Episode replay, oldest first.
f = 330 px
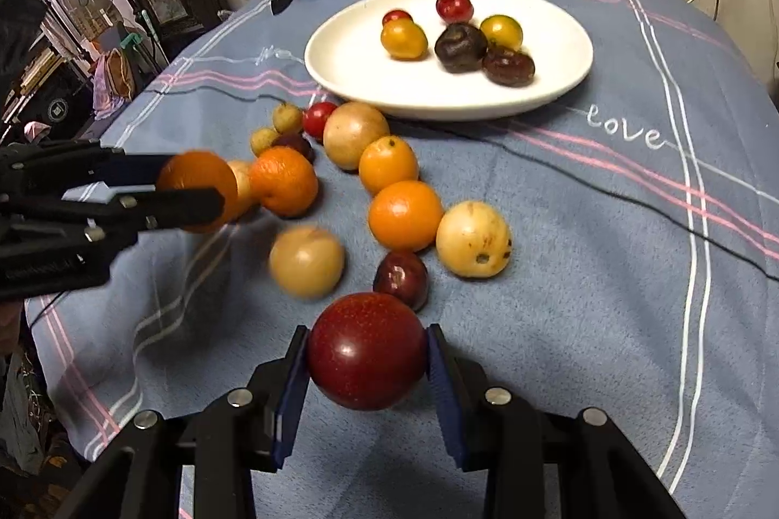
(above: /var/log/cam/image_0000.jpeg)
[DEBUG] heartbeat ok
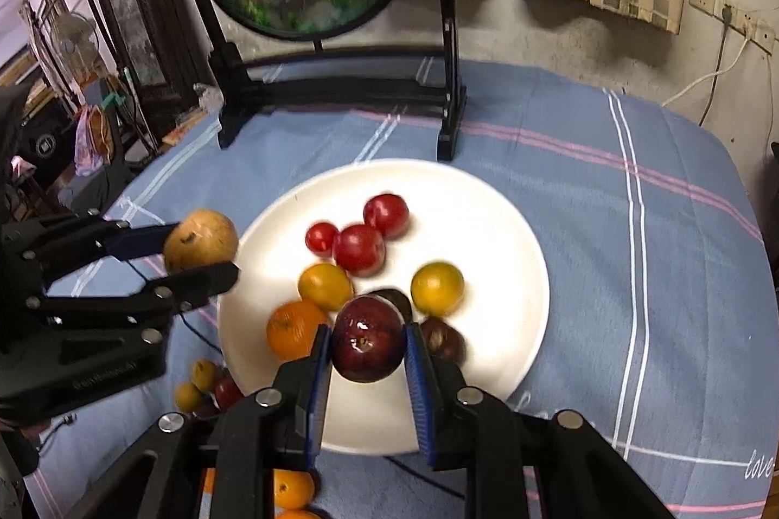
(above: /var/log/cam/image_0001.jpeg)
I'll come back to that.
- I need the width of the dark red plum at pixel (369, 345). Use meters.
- Close to 0.025 metres.
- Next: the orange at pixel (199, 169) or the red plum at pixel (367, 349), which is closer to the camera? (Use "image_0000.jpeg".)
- I'd say the red plum.
